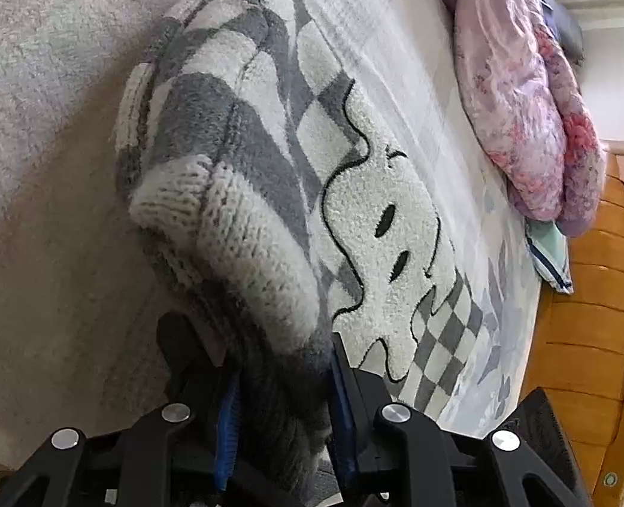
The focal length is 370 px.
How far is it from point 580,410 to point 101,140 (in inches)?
53.49

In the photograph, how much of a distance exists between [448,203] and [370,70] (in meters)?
0.255

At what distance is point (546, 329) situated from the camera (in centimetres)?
110.1

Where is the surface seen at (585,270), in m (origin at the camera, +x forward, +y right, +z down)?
(1.109, 1.040, 0.062)

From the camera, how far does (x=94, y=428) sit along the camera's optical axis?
0.195m

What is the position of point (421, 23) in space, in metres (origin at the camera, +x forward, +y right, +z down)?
(0.506, 0.190, -0.380)

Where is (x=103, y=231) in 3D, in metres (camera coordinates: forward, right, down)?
(0.201, -0.129, -0.014)

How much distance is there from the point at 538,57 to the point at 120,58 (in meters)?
0.852

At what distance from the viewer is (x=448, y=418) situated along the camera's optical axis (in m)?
0.616

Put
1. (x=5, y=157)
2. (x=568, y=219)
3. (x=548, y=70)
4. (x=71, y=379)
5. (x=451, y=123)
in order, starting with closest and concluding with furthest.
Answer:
(x=5, y=157), (x=71, y=379), (x=451, y=123), (x=548, y=70), (x=568, y=219)

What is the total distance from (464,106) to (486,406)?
70.4 centimetres

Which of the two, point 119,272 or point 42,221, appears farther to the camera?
point 119,272

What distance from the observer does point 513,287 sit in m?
0.879

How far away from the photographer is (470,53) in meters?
0.542

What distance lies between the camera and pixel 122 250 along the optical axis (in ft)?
0.693

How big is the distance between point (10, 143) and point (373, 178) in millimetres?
280

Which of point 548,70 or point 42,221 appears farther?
point 548,70

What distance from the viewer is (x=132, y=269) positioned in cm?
21.6

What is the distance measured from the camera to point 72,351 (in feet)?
0.613

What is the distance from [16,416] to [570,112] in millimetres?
1094

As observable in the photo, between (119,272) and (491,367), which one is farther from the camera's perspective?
(491,367)

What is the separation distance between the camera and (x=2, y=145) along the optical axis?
150 mm

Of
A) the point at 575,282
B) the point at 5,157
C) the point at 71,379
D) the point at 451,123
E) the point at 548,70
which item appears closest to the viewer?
the point at 5,157
